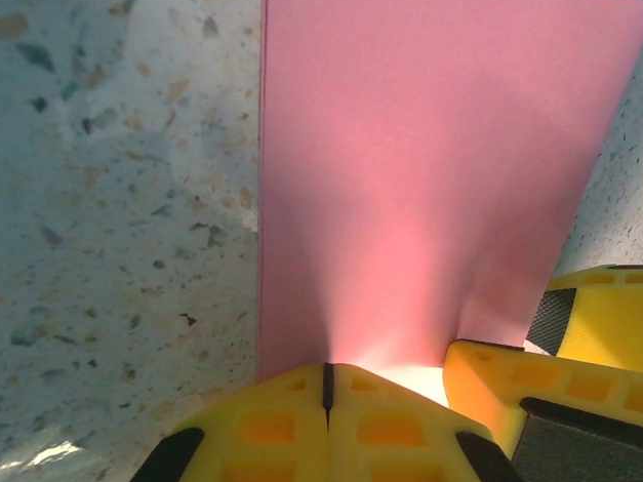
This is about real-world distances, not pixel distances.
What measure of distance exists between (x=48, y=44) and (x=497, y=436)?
4.16 inches

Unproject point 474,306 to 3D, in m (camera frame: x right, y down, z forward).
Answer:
(0.047, 0.020, 0.123)

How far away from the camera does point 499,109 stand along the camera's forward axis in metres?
0.090

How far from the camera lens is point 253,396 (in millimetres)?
74

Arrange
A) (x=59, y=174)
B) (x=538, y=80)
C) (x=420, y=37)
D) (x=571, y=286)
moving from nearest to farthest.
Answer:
(x=59, y=174)
(x=420, y=37)
(x=538, y=80)
(x=571, y=286)

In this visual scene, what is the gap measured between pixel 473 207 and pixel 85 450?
0.095 meters

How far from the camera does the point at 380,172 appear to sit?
77 millimetres

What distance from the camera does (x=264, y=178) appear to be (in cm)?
6.3

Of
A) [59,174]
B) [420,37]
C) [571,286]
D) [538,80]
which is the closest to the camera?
[59,174]

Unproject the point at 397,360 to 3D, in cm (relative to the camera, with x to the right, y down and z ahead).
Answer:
(2.1, 3.3, 11.0)

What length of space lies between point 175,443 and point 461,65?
84mm

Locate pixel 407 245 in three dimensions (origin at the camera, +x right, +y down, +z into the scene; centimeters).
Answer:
(2.0, 0.1, 9.2)

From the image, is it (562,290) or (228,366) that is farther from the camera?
(562,290)

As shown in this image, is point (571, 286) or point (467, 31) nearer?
point (467, 31)

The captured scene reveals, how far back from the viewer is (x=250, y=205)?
0.209 feet

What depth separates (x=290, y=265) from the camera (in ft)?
0.242

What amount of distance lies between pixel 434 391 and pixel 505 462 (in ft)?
0.250

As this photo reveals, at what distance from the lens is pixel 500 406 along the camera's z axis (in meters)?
0.088

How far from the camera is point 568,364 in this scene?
95 mm

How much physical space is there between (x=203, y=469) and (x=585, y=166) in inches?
5.38

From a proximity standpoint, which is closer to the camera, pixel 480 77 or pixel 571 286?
pixel 480 77

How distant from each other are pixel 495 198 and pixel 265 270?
0.222 ft

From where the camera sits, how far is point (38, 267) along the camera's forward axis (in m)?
0.050
